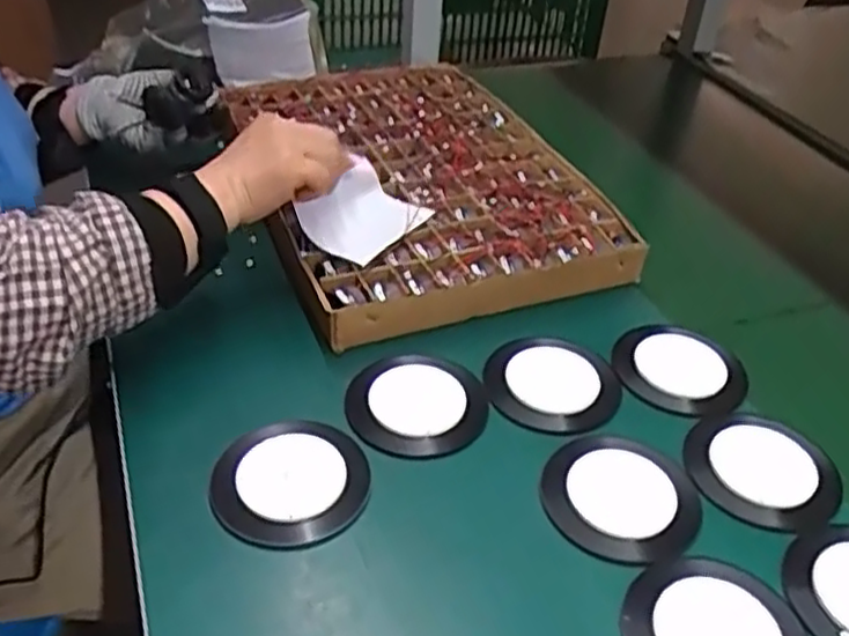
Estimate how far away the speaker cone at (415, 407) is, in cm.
58.1
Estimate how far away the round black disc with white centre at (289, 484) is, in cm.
52.1
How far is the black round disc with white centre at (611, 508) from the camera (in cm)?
52.3
